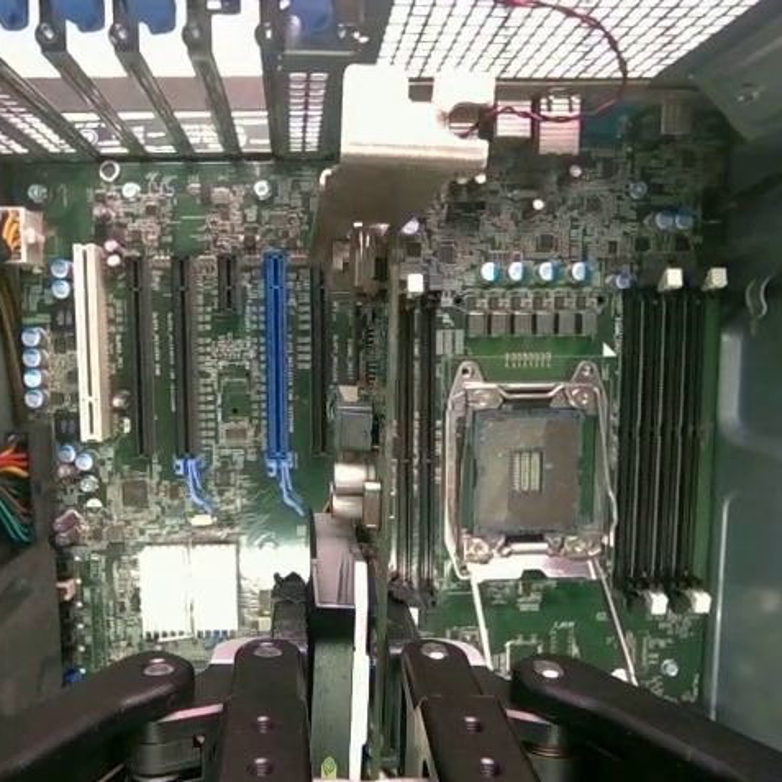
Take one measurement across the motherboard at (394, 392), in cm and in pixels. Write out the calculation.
True span ≈ 31.5 cm
Endpoints: (26, 380), (712, 404)
Span in pixels = √((712 - 26)² + (404 - 380)²) = 686 px
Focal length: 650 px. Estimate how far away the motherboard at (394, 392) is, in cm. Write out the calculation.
Depth = focal length · true span / span in pixels = 650 · 31.5 / 686 = 29.8 cm
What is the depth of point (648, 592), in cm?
29.5
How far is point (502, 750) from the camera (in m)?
0.08
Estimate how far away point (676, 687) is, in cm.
31.4
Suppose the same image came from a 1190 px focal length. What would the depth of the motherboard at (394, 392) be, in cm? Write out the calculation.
Depth = focal length · true span / span in pixels = 1190 · 31.5 / 686 = 54.6 cm
